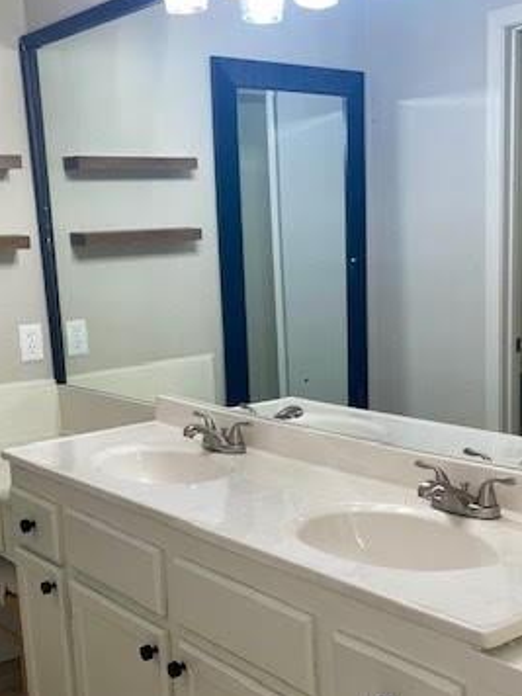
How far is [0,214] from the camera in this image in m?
2.91

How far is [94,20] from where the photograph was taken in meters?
2.63

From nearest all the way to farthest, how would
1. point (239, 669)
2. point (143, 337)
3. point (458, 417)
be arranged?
point (239, 669) < point (458, 417) < point (143, 337)

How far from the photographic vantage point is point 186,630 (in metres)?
1.69

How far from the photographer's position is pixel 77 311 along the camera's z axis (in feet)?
9.75

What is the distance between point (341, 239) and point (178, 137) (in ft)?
2.32

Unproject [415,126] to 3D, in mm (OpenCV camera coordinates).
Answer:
(307, -438, 1885)

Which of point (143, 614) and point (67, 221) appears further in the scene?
point (67, 221)

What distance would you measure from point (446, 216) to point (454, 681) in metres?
0.97

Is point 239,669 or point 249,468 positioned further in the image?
point 249,468

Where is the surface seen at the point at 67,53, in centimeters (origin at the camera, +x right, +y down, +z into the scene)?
(-58, -88, 284)

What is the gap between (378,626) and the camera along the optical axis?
4.23ft

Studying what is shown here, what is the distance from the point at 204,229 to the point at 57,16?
83 centimetres

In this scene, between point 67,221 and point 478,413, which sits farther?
point 67,221

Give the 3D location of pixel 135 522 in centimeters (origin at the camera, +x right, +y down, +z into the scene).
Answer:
(-25, 35, 180)

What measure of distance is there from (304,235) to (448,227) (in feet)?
1.48

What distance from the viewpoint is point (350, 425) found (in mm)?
2047

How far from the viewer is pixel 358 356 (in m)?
2.09

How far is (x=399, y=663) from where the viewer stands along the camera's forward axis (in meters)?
1.26

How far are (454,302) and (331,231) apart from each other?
386 mm

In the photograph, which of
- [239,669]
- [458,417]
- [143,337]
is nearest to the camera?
[239,669]

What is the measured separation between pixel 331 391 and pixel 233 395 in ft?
1.24

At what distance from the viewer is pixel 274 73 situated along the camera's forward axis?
220 cm
